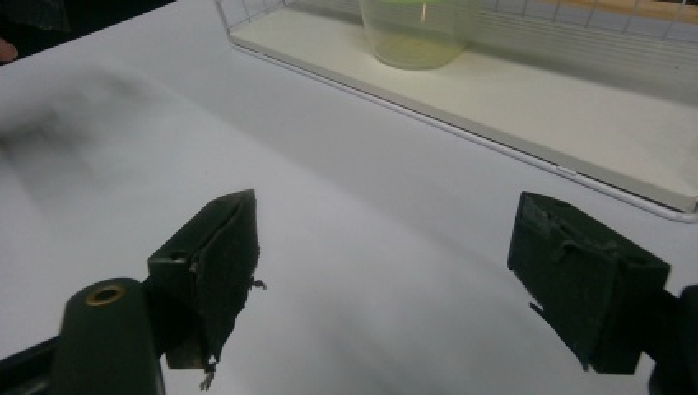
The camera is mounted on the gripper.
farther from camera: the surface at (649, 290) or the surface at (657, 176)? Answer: surface at (657, 176)
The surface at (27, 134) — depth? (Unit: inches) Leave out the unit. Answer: 12.0
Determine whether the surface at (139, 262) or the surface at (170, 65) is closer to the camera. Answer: surface at (139, 262)
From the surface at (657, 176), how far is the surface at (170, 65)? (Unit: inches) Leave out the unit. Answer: 16.0
